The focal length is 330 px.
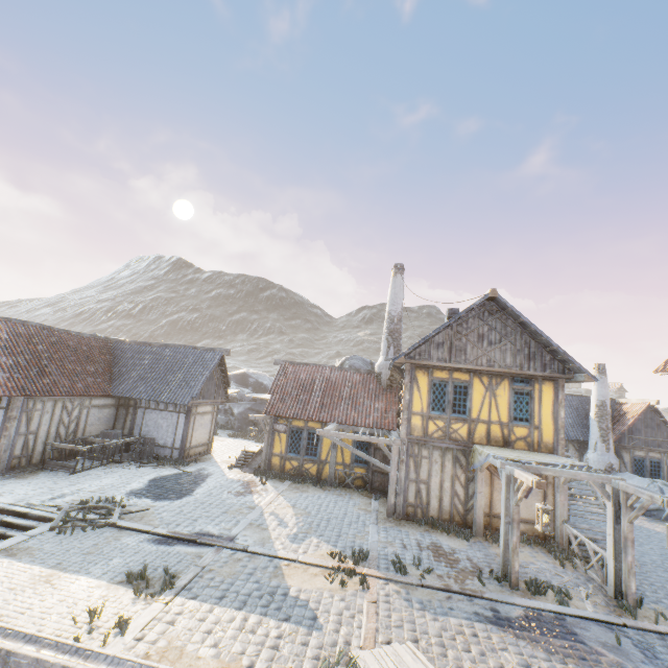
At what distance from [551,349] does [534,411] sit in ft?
8.00

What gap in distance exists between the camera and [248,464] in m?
17.1

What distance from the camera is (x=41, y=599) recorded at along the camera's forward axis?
642 cm

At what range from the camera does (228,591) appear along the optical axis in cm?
725

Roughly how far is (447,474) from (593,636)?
5.79m

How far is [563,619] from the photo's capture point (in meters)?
7.60

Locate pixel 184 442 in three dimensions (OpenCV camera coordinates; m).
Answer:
(-7.68, 5.54, 17.12)

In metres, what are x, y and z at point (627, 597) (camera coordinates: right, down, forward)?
(7.26, 6.52, 8.26)

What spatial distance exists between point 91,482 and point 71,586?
7070 millimetres

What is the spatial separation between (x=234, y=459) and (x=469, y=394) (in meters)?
13.2

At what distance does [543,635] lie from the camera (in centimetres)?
699

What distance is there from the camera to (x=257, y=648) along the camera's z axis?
579cm

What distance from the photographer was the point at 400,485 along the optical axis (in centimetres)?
1282

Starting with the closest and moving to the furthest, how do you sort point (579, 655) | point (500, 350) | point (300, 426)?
point (579, 655) → point (500, 350) → point (300, 426)

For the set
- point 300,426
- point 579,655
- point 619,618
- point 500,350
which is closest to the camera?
point 579,655

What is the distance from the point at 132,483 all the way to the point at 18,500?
342 centimetres

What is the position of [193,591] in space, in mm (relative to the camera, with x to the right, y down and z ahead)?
(-2993, 5485, 7121)

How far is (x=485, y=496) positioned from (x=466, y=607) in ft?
17.8

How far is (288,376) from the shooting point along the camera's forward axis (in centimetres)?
1862

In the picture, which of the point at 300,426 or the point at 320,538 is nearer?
the point at 320,538

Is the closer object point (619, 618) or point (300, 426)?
point (619, 618)

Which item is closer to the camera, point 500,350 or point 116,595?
point 116,595

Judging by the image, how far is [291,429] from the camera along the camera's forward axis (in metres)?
16.8
